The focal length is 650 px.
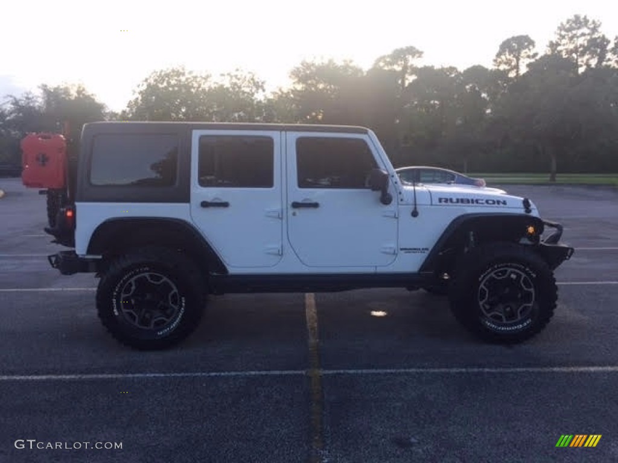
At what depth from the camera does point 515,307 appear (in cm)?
596

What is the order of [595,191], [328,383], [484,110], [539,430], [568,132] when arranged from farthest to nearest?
1. [484,110]
2. [568,132]
3. [595,191]
4. [328,383]
5. [539,430]

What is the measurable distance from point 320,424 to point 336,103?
42.9 m

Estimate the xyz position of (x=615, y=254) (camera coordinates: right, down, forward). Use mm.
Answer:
(5217, 385, 11078)

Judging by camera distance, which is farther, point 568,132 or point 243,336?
point 568,132

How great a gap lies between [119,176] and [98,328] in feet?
5.60

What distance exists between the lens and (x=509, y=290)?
597cm

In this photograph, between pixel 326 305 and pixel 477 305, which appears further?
pixel 326 305

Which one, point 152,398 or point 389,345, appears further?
point 389,345

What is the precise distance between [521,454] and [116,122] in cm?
428

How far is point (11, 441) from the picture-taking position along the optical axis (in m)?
4.02

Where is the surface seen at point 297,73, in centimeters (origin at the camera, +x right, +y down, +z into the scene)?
(-80, -1125, 4634)

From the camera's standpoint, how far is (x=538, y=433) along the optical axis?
13.4ft

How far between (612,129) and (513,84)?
22415 millimetres

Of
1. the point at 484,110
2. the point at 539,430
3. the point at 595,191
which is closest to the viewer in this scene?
the point at 539,430

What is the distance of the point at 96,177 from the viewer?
227 inches

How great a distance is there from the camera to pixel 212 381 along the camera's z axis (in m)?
5.04

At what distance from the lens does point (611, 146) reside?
5216cm

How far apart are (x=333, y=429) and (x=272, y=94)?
37.2 meters

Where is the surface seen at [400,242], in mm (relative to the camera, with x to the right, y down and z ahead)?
(842, 103, 5988)

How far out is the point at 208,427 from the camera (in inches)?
165

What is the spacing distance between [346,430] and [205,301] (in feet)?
7.25

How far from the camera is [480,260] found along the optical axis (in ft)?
19.2
